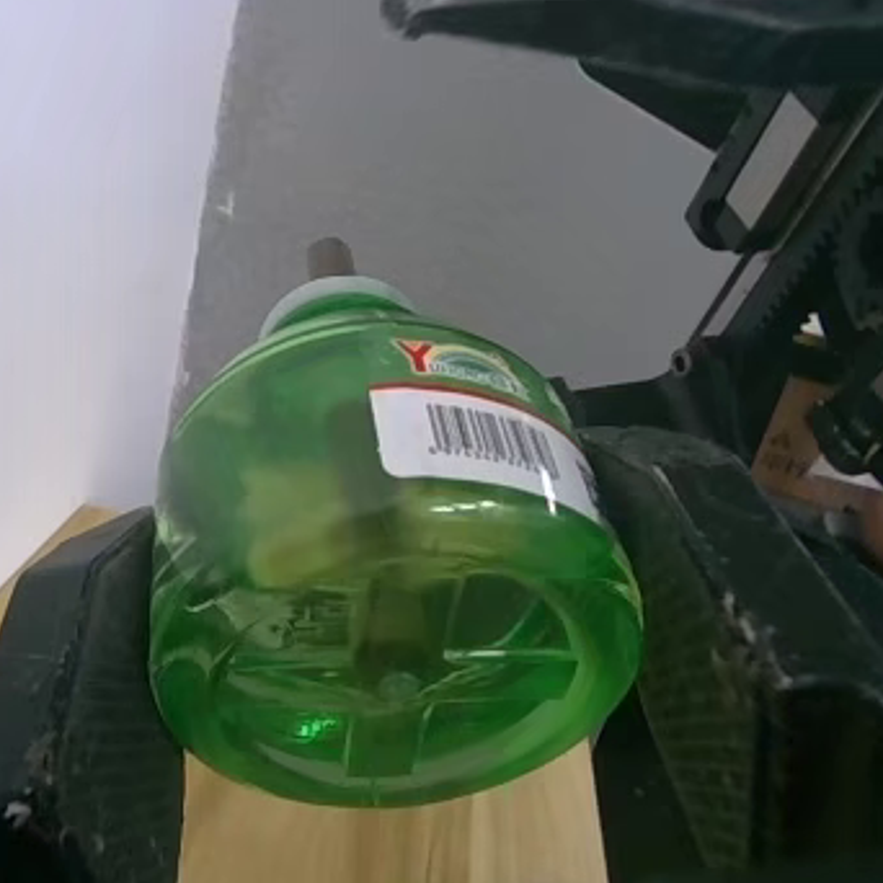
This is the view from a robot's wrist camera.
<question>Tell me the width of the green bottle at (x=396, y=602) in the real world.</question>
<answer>3.8 centimetres.</answer>
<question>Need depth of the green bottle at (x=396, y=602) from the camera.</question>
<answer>8.0 centimetres.</answer>
